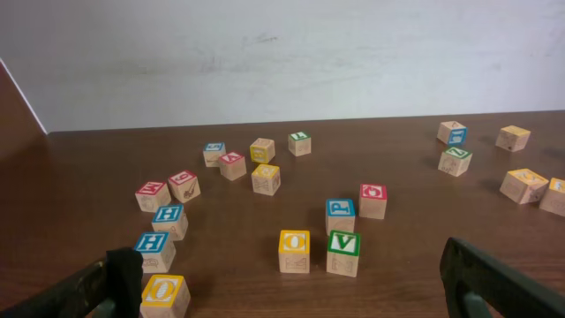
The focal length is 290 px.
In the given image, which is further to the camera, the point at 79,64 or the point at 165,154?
the point at 79,64

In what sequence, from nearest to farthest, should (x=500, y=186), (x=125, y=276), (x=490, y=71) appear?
(x=125, y=276) → (x=500, y=186) → (x=490, y=71)

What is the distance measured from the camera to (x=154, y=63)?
569 mm

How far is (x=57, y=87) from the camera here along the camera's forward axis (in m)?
0.602

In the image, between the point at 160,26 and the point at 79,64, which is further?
the point at 79,64

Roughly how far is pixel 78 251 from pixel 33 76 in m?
0.476

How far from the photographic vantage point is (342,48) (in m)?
0.548

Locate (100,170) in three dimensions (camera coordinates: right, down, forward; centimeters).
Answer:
(-31.3, 1.8, 48.8)

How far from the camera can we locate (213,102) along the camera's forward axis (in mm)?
607

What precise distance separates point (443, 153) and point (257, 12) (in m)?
0.396

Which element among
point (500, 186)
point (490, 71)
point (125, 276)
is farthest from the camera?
point (490, 71)

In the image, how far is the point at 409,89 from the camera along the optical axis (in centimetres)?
58.8

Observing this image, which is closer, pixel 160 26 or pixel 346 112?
pixel 160 26

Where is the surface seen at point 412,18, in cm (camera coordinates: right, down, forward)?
(23.8, -25.9, 52.0)

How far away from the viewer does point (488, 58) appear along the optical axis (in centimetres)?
55.5

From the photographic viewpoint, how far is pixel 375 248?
31.1 cm

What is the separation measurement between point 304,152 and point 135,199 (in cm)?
27.2

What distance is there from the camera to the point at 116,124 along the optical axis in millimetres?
641

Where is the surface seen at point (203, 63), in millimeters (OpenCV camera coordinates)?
(-157, -191, 567)

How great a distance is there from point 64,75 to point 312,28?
0.517 m

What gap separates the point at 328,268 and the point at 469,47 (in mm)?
518

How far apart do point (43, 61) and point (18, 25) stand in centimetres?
6.8

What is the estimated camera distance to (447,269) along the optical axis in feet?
0.288
